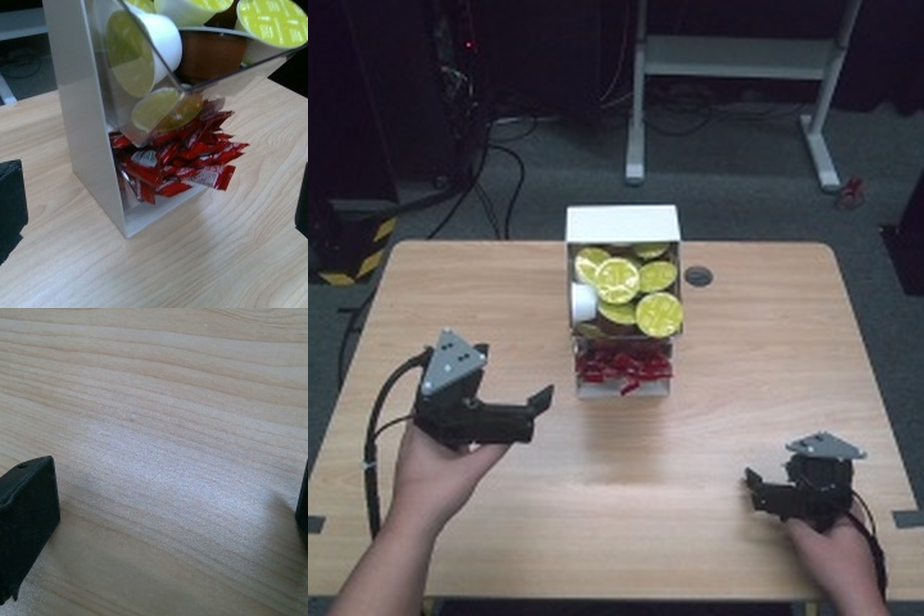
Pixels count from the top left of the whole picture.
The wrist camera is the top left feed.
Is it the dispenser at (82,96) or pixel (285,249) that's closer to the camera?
The dispenser at (82,96).
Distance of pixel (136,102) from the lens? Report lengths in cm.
18.9 cm.
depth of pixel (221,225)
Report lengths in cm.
33.0 cm.
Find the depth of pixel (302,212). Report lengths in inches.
3.5 in.
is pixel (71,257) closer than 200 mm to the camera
Nope.
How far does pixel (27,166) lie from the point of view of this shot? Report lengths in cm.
36.8 cm.
